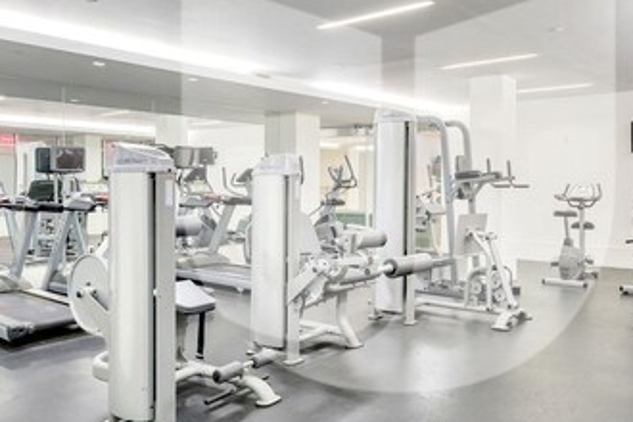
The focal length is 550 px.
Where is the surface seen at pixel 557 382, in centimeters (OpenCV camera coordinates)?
(152, 108, 334)

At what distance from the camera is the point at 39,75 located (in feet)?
22.7

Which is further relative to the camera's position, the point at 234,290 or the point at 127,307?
the point at 234,290

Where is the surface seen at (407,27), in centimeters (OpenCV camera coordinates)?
(90, -179, 521)

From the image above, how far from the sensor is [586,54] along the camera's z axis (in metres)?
5.91

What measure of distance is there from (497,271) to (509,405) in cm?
219

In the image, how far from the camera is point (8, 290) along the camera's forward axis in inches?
232

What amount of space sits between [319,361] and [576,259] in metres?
4.07

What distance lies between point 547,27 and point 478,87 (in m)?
2.47

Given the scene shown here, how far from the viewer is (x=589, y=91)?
8147 millimetres

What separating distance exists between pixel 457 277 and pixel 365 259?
2188 mm

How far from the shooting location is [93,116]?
7.89 m

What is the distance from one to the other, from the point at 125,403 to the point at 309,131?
299 inches

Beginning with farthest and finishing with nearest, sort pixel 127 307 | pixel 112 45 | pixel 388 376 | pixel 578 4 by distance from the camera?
pixel 112 45, pixel 578 4, pixel 388 376, pixel 127 307

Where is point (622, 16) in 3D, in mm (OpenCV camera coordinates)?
(2719, -1733, 4468)

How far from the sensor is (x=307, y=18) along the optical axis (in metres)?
5.02

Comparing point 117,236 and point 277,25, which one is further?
point 277,25

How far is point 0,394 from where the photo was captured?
3.59 meters

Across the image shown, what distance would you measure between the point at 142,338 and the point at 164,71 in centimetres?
443

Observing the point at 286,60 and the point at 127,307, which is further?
the point at 286,60

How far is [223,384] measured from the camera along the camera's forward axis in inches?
137

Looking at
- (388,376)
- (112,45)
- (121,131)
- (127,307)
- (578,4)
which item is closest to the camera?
(127,307)

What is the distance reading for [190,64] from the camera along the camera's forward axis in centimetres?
670
